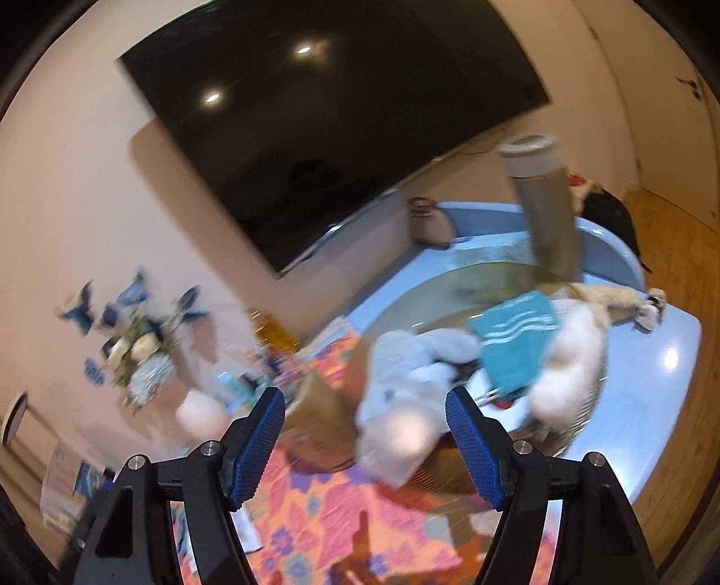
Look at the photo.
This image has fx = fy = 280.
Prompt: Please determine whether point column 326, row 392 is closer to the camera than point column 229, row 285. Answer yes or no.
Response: yes

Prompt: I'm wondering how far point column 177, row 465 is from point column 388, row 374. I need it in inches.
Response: approximately 9.5in

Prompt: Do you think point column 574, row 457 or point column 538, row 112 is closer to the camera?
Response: point column 574, row 457

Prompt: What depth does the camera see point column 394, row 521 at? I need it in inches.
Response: approximately 8.6in

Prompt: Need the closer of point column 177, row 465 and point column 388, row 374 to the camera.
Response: point column 177, row 465

